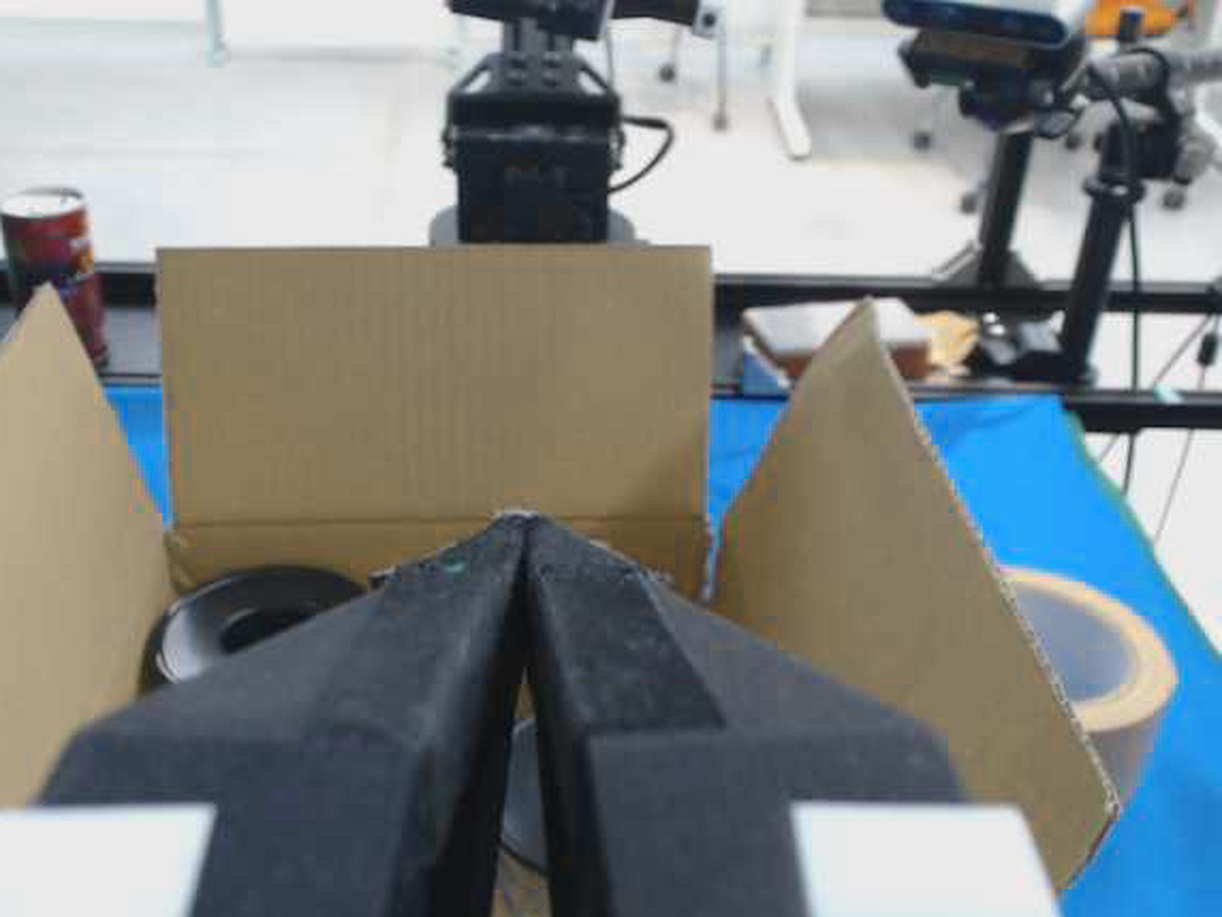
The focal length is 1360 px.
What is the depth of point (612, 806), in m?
0.071
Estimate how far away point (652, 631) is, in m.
0.104
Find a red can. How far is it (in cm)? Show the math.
Location: (48, 236)
Opposite edges: (12, 285), (94, 272)
Size in pixels = √((94 - 12)² + (285 - 272)²) = 83 px
True size ≈ 4.3 cm
Depth = focal length × true size / size in pixels = 1360 × 4.3 / 83 = 70.5 cm
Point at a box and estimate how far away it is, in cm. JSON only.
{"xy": [364, 400], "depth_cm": 48.2}
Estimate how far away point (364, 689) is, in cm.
8.6
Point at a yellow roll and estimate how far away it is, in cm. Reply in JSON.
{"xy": [1120, 642], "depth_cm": 43.5}
